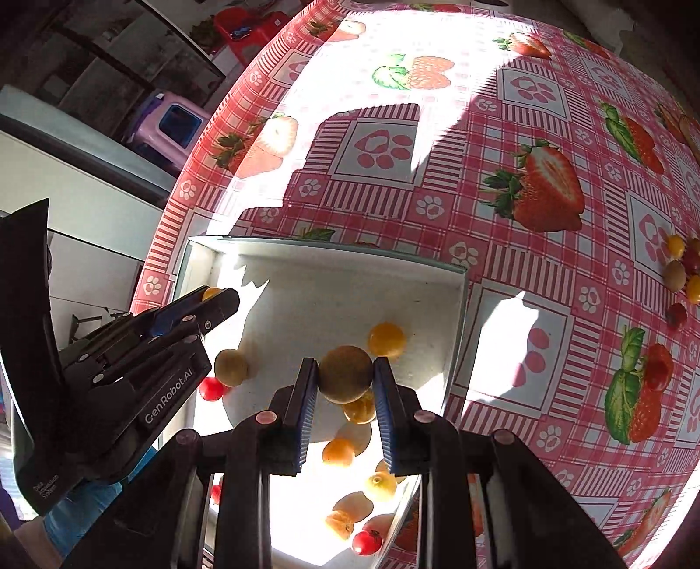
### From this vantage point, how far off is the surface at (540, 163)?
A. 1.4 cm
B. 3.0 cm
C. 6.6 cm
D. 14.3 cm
D. 14.3 cm

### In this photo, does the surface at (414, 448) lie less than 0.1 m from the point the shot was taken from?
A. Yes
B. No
A. Yes

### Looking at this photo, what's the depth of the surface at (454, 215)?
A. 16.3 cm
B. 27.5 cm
A. 16.3 cm

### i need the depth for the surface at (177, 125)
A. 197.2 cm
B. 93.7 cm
B. 93.7 cm

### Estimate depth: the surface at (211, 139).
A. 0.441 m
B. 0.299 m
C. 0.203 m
C. 0.203 m

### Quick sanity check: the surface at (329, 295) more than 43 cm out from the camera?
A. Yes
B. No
B. No

